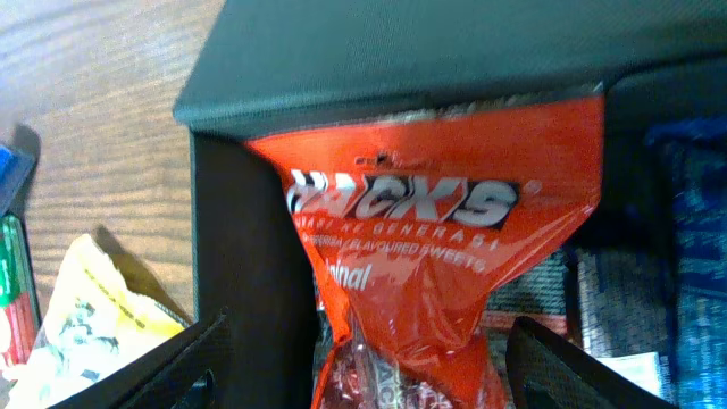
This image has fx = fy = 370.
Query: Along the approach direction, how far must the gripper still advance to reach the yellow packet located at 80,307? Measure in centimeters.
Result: I'd say 10.9 centimeters.
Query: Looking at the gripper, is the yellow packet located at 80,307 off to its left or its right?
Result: That's left.
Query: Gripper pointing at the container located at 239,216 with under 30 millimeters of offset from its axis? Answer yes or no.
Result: no
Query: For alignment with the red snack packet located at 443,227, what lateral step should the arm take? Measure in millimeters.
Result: I'd say 25 millimeters to the right.
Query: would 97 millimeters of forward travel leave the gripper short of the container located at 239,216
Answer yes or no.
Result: no
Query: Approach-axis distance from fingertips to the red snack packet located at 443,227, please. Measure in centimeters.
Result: Around 2.9 centimeters forward.
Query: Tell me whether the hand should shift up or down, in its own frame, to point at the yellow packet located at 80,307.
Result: Go down.
